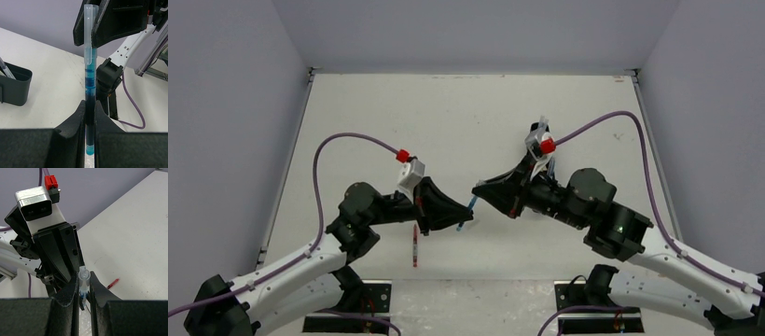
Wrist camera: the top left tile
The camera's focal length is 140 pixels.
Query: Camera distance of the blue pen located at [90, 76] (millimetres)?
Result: ~121 millimetres
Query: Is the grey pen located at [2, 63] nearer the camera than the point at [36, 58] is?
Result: Yes
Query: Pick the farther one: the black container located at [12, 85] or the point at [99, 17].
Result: The black container located at [12, 85]
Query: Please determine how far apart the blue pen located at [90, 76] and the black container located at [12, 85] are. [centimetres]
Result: ~30.9 centimetres
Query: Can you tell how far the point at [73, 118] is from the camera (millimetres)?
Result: ~96 millimetres
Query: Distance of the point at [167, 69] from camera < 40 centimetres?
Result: No
